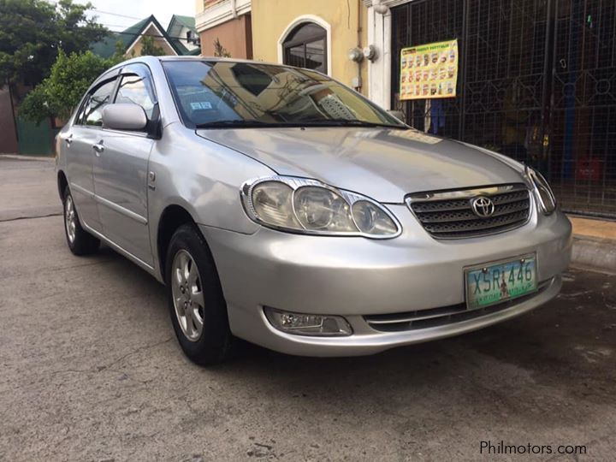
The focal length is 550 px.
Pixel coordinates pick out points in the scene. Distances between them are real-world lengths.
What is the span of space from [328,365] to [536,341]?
1.19 metres

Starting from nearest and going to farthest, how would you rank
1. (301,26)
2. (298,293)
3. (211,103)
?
(298,293), (211,103), (301,26)

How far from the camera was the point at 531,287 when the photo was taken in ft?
7.98

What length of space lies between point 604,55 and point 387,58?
299cm

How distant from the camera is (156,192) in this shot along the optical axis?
2.86 m

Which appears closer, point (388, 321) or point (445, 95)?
point (388, 321)

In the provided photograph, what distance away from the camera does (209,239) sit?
7.86 ft

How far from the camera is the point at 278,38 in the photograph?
1005 cm

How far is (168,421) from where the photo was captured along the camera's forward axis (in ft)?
7.39

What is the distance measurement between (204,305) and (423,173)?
1132 mm

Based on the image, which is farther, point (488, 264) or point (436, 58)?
point (436, 58)

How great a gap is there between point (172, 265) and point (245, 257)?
2.47 ft

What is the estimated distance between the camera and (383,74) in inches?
317

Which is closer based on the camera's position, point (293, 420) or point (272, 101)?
point (293, 420)

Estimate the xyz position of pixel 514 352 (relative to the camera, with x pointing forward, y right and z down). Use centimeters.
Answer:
(287, 107, 63)

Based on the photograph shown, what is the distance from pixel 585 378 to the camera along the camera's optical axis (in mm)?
2584

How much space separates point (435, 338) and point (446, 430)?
0.36 m

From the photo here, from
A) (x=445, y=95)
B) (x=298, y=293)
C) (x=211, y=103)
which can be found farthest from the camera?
(x=445, y=95)

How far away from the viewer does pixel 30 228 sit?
6477 millimetres

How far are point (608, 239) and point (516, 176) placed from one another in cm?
261

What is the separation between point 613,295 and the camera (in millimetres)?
3805

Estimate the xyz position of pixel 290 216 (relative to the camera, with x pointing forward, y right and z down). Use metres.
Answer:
(2.16, -0.07, -0.06)

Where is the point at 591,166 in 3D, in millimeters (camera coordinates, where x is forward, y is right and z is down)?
(6156, 3161, -720)
